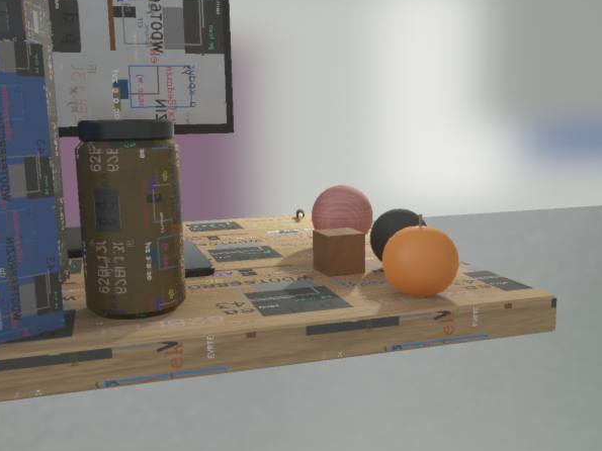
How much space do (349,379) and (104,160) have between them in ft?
5.97

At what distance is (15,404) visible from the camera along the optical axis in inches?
80.08

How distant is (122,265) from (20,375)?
9.9cm

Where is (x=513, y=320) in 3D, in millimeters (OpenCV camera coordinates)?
(166, 74, 519)

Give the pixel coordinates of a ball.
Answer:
[342, 209]

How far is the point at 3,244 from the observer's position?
0.43m

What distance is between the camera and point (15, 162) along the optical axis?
0.43 metres

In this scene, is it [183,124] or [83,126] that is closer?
[83,126]

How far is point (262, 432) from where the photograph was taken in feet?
5.96

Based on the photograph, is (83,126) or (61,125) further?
(61,125)

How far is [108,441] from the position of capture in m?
1.79

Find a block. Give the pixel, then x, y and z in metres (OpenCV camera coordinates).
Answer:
[339,251], at (0.035, 0.024, 0.607)

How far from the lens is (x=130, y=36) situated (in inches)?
30.65

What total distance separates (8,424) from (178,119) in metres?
1.47

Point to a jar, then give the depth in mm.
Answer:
[131,217], 470 mm

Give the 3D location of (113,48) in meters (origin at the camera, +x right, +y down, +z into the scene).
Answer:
(-0.217, -0.206, 0.775)

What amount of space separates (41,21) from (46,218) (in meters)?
0.21

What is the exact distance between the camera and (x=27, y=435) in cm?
183.2

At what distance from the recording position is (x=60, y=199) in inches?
23.62
